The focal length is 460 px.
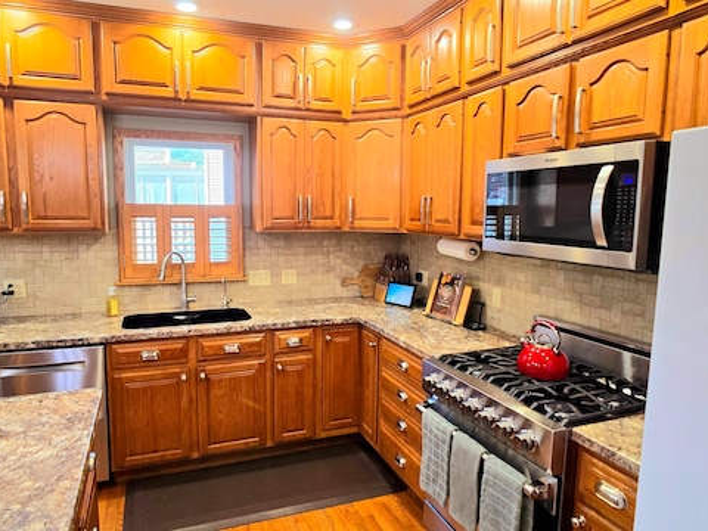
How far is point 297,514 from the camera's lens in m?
2.44

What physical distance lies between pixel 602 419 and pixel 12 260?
3.18 meters

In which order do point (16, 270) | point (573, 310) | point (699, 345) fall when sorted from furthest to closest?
point (16, 270), point (573, 310), point (699, 345)

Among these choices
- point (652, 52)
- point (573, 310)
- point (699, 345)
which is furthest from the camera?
point (573, 310)

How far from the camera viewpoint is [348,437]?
3208 millimetres

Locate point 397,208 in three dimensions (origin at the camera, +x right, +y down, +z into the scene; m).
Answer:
(0.28, -0.37, 3.09)

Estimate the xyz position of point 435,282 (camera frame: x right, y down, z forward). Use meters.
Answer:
(0.52, 0.11, 3.06)

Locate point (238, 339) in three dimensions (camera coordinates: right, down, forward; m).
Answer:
(-0.70, 0.45, 2.73)

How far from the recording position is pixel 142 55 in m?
2.60

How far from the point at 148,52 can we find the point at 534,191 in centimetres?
224

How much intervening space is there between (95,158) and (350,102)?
1.64 meters

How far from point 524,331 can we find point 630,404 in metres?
0.91

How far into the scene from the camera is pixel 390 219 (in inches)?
123

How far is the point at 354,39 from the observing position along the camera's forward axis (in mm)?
3054

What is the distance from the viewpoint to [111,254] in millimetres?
2939

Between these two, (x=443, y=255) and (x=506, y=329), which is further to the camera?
(x=443, y=255)

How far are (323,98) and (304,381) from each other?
1.85 meters

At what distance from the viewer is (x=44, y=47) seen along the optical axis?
2402mm

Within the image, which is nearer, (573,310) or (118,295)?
(573,310)

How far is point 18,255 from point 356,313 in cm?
216

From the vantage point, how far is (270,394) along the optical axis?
2858 mm

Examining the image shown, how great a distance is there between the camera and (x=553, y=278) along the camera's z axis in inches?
93.5

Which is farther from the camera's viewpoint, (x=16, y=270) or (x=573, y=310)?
(x=16, y=270)
